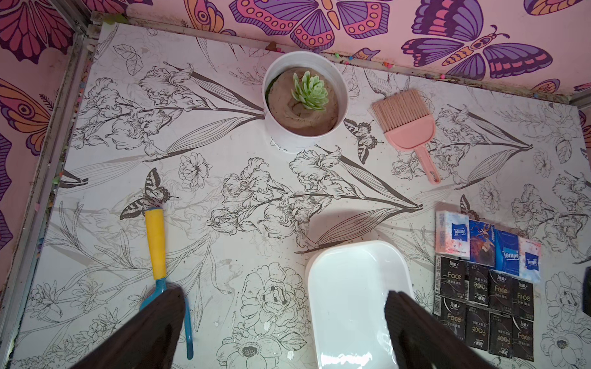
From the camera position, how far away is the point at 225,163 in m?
0.388

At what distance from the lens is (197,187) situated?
0.372m

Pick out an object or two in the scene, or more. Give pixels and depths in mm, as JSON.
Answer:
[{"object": "storage box", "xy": [355, 309], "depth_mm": 385}]

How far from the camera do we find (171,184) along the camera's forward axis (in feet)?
1.196

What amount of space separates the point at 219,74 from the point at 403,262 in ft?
1.483

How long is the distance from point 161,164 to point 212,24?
0.953 feet

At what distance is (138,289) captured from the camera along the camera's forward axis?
0.330m

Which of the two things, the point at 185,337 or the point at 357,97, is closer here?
the point at 185,337

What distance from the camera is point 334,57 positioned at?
0.484 m

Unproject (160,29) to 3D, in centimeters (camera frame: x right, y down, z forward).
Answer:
(-27.5, -29.6, 42.4)

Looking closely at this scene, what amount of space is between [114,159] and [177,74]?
182 millimetres

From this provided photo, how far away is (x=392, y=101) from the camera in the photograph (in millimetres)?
463

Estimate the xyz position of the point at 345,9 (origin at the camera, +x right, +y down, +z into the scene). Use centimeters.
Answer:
(9.3, -30.4, 39.9)

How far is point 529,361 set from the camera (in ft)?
1.419

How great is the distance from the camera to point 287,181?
0.403m

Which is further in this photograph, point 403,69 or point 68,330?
point 403,69

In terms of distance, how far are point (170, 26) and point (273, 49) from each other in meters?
0.213

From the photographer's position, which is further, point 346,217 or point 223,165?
point 346,217
